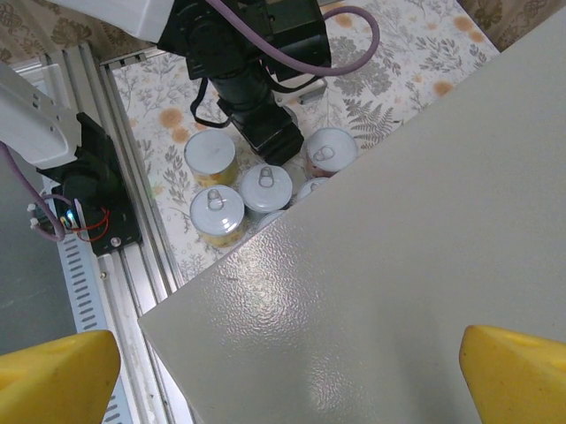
Question: If a vertical crop line were drawn between the pink-labelled can at x=331, y=149 and the yellow can at x=210, y=161, which side, left or right, should you keep to retain the yellow can at x=210, y=161?
Answer: Left

Question: Mirror the photo across its vertical centre line. From the yellow can at x=210, y=161, which way is the pink-labelled can at x=331, y=149 now, left or right?
Answer: Left

